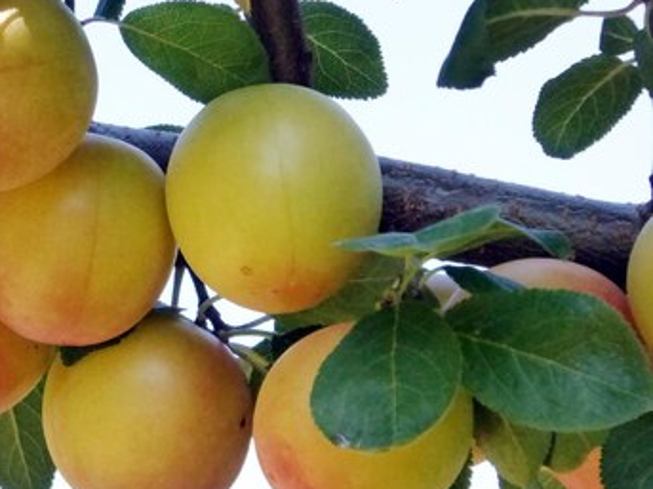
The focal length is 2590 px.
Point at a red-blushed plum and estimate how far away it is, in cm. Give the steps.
Pixel: (273, 196)
Endpoints: (271, 84), (273, 312)
Size in the image = √((273 − 271)² + (312 − 84)²) = 228 px
Real size ≈ 4.3 cm
Distance = focal length × real size / size in the image = 2590 × 4.3 / 228 = 48.8 cm
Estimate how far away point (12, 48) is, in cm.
47.6
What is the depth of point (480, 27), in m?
0.545
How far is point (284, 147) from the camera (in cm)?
48.3
